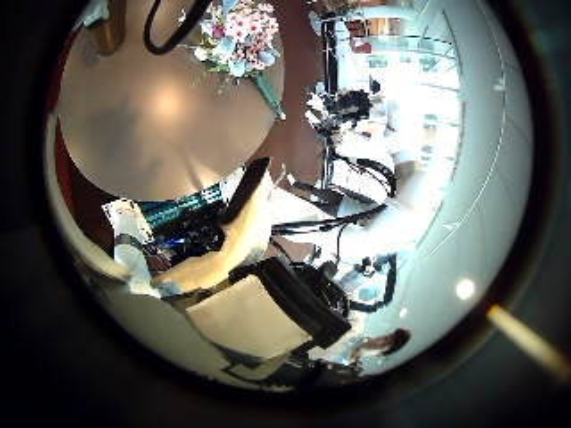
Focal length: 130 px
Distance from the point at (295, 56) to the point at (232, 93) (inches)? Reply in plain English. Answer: A straight line from the point at (232, 93) to the point at (295, 56) would be 79.3 in long.
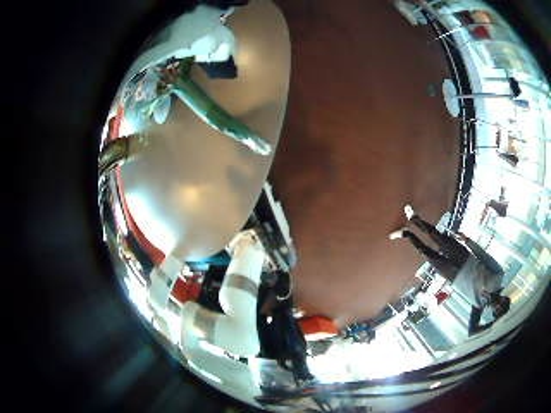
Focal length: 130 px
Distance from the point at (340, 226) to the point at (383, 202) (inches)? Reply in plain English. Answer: A straight line from the point at (383, 202) to the point at (340, 226) would be 21.7 in long.
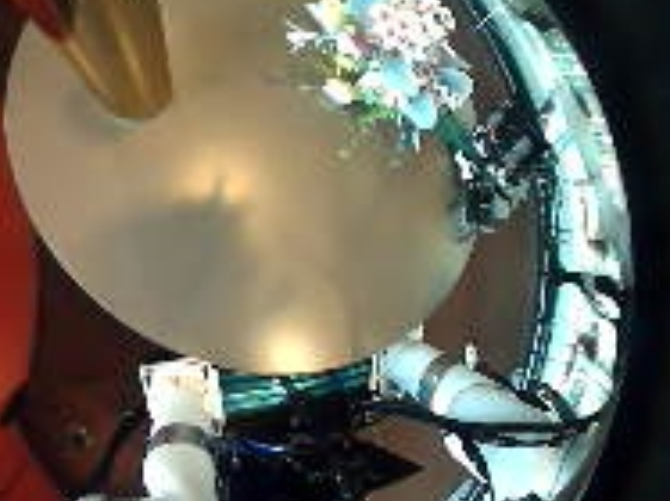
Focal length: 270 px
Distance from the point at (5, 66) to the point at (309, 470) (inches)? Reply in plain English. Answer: A straight line from the point at (309, 470) to the point at (5, 66) would be 74.6 in long.
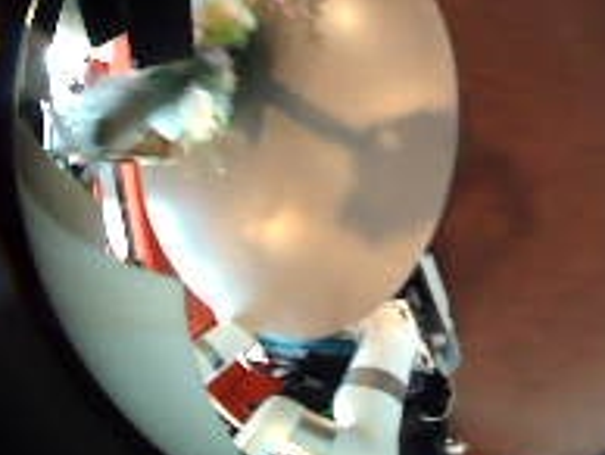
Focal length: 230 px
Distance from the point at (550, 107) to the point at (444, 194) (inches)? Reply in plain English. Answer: A straight line from the point at (444, 194) to the point at (550, 107) would be 40.5 in long.
